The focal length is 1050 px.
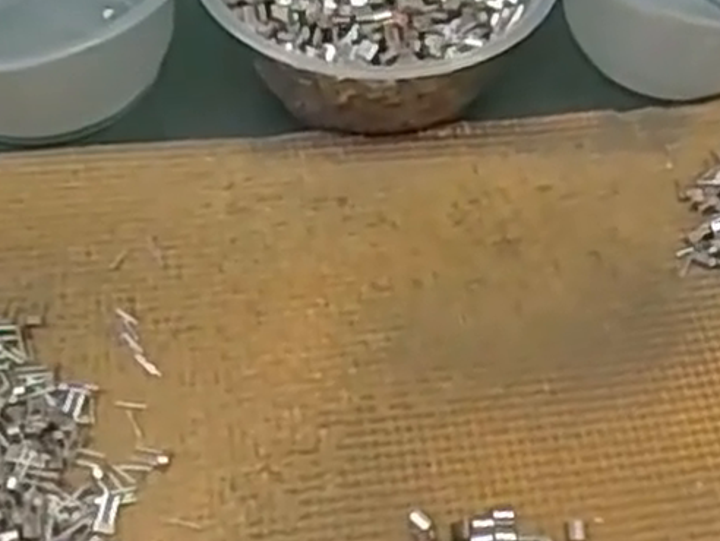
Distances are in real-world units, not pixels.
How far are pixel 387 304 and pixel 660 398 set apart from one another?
9.6 centimetres

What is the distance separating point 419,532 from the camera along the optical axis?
1.035 feet

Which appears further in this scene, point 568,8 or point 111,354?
point 568,8

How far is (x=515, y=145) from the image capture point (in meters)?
0.401

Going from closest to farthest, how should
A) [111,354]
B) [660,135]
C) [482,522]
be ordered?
[482,522] → [111,354] → [660,135]

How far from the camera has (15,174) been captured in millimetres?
392

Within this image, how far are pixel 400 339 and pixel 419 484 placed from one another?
51mm

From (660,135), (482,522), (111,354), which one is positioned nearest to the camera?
(482,522)

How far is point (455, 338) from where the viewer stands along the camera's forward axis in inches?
13.94

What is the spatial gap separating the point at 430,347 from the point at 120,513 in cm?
10.9

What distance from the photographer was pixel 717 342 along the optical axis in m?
0.352

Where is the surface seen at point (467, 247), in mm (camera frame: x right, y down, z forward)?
(39, -8, 379)

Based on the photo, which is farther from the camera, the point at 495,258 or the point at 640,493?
the point at 495,258

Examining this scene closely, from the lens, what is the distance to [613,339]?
0.356m

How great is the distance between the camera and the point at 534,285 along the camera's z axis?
0.368 metres

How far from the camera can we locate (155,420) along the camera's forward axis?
34.0cm

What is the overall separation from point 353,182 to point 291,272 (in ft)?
0.147

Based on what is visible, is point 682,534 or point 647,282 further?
point 647,282

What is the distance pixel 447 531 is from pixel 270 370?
0.078m

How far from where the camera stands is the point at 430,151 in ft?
1.310

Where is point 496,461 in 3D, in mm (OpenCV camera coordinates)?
(43, 59, 330)

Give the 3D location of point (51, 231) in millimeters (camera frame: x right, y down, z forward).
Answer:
(-108, -14, 380)

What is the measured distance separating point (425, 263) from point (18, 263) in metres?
0.140
